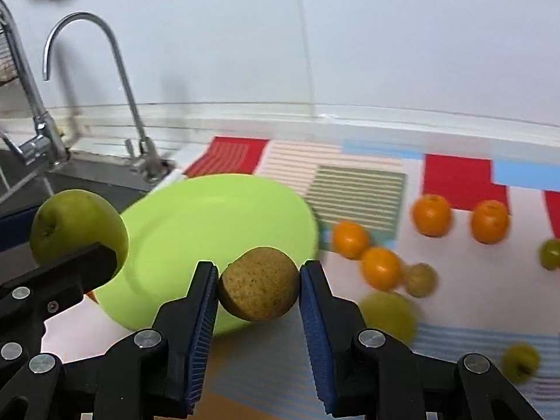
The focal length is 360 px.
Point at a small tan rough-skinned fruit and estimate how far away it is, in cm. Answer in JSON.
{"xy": [260, 284], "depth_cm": 10.4}
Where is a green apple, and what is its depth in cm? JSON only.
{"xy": [73, 219], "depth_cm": 14.4}
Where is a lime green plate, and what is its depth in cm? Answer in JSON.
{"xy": [218, 216], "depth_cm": 37.9}
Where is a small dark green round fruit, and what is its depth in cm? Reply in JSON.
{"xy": [553, 251], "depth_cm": 22.9}
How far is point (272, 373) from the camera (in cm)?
22.4
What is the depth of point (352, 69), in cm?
40.9
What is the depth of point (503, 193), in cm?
32.9
